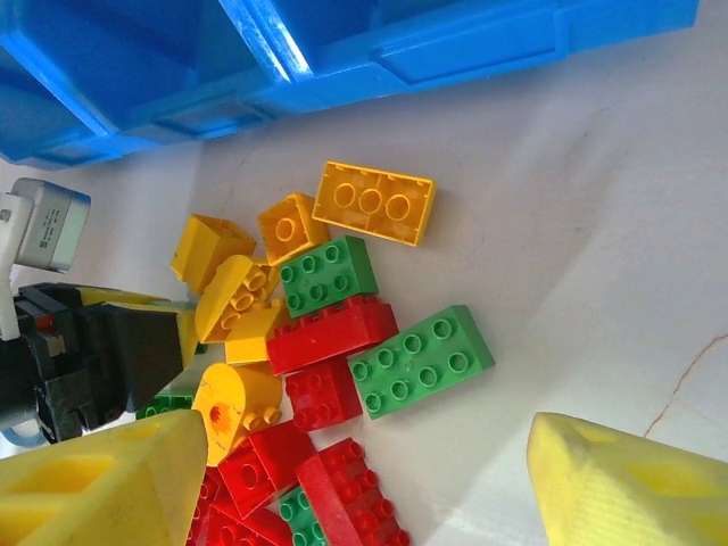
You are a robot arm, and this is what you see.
**A hand sweeping in sideways from the right side of the frame would come level with which one first, the green lego at (297, 512) or the green brick at (440, 352)?**
the green brick

**If a tape measure were stretched from the green brick at (440, 352) to the green lego at (297, 512), which way would it unroll in the image, left or right?**
left

**Rotate this image 180 degrees: would the green brick at (440, 352) then appear lower than the green lego at (297, 512)?**
yes

